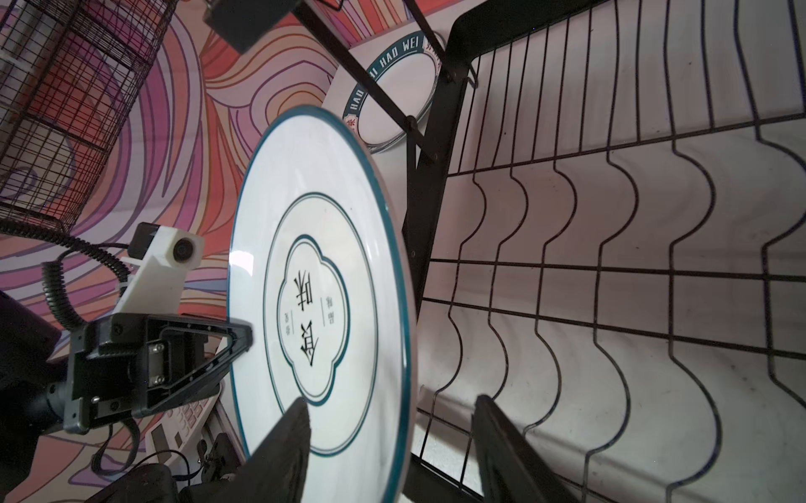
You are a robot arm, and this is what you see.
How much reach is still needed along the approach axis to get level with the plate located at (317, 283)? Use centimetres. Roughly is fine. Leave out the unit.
7
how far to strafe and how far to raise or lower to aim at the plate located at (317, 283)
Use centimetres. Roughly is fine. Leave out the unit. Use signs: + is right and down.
[-3, -1]
